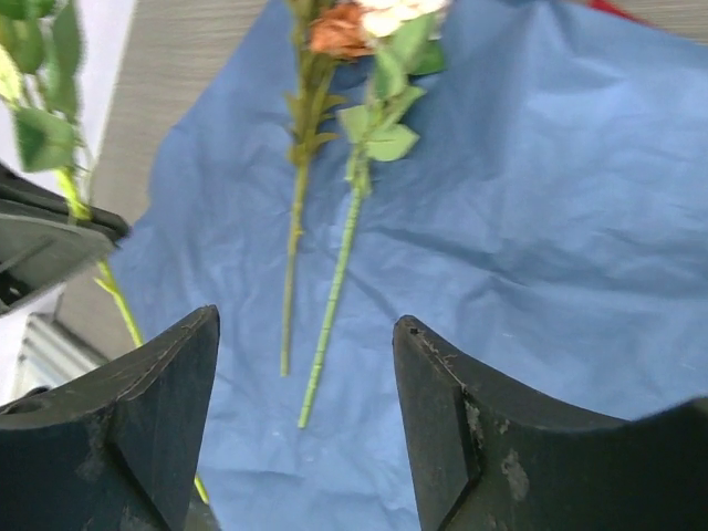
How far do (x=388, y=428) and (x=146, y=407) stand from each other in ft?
1.11

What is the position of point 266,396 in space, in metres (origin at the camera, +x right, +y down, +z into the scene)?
(-0.088, 0.130, 0.466)

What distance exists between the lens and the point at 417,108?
407 millimetres

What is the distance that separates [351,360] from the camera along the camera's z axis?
1.380 feet

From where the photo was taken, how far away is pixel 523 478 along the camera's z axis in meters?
0.06

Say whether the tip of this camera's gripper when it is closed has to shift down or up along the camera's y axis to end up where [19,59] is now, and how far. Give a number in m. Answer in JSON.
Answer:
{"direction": "up", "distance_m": 0.108}

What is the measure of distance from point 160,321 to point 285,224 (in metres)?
0.21

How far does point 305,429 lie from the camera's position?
1.437ft

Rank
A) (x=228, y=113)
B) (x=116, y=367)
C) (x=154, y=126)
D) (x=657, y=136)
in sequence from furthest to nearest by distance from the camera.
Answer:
(x=154, y=126) → (x=228, y=113) → (x=657, y=136) → (x=116, y=367)

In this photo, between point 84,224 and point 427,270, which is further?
point 427,270

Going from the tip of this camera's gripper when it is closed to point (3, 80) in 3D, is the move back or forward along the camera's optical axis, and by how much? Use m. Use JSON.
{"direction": "forward", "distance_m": 0.052}

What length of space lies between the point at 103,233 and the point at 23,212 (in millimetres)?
44

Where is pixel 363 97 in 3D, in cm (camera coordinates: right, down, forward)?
(0.8, -15.2, 43.7)

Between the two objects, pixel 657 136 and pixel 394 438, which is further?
pixel 394 438

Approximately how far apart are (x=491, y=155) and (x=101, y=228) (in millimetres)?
251

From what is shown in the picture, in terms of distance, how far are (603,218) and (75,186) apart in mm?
301

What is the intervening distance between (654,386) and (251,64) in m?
0.47

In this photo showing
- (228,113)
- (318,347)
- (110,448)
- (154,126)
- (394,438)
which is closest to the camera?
(110,448)

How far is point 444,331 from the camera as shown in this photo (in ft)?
1.25

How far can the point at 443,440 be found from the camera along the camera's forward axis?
0.09 metres

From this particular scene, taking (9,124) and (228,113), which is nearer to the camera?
(228,113)

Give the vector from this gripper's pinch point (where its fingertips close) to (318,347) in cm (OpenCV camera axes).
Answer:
(-1.8, 5.9, 29.0)

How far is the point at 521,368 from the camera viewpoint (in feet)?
1.13

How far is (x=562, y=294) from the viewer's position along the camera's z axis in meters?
0.33

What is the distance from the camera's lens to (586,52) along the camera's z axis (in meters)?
0.29

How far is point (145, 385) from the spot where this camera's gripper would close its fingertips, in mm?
69

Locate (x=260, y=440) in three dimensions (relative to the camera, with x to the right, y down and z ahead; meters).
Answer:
(-0.093, 0.173, 0.463)
